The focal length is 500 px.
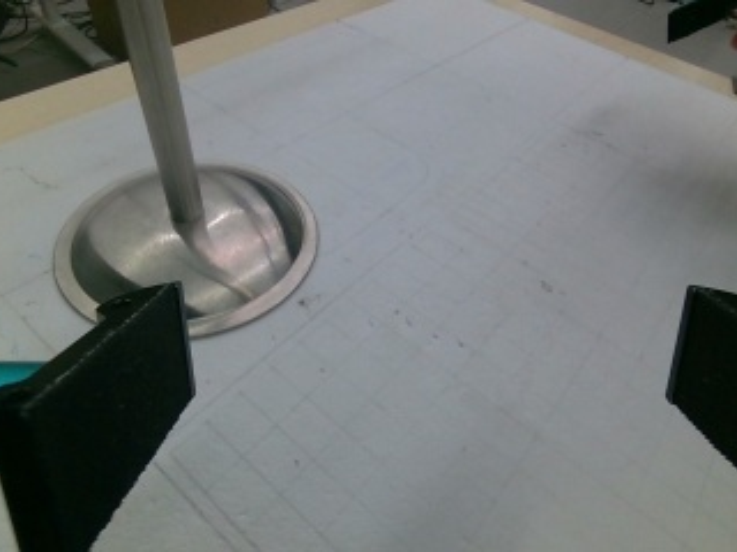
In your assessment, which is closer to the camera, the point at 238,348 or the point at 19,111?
the point at 238,348

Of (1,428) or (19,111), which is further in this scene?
(19,111)

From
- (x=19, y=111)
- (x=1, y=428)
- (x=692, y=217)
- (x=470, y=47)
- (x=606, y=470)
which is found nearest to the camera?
(x=1, y=428)

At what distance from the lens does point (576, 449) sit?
0.767 feet

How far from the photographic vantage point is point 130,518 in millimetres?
198

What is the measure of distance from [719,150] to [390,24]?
34.8cm

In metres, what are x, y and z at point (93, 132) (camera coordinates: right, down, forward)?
(-0.198, -0.103, 0.362)

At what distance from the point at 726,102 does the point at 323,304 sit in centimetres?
48.8

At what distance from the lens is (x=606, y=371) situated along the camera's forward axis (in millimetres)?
265

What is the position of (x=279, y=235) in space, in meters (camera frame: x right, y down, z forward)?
(-0.053, -0.024, 0.303)

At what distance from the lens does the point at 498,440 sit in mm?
233

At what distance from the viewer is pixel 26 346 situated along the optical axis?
0.244 meters

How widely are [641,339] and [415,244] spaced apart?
143mm

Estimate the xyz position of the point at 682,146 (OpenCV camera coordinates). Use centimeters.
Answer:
(27.6, -11.4, 42.9)

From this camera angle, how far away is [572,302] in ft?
0.970

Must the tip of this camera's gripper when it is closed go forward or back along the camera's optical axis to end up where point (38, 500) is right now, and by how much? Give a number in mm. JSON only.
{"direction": "back", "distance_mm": 56}

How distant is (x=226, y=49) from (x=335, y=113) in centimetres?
14.7

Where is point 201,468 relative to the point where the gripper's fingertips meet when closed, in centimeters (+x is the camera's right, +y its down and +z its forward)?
(-8.3, 7.4, 10.0)

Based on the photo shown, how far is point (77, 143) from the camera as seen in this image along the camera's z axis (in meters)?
0.352

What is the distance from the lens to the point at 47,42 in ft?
5.587

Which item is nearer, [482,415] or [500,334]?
[482,415]

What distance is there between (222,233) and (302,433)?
5.16 inches

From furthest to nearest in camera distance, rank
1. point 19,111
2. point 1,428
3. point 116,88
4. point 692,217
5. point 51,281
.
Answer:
point 116,88 > point 19,111 > point 692,217 > point 51,281 > point 1,428

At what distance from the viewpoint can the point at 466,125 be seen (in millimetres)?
418

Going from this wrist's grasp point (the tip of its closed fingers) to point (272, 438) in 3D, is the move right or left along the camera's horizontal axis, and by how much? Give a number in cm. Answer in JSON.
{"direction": "left", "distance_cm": 5.5}

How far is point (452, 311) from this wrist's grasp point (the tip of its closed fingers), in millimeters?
174

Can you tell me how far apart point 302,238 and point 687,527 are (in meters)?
0.242
